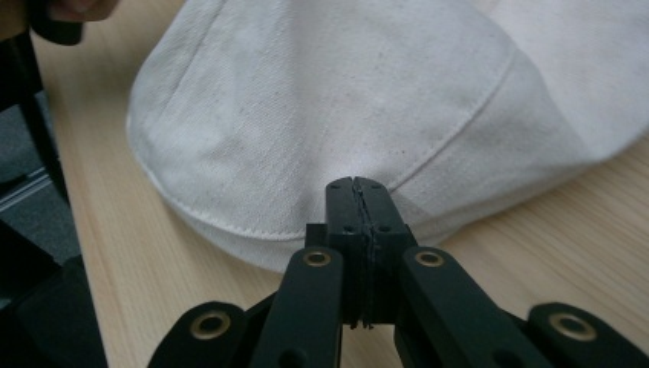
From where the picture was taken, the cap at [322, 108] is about 13.3 centimeters away.
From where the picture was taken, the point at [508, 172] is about 12.2 centimeters away.
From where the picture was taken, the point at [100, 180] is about 17.0 centimeters away.
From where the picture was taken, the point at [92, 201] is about 16.3 centimeters away.
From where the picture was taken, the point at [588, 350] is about 4.9 centimeters away.
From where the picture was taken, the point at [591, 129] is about 13.3 centimeters away.
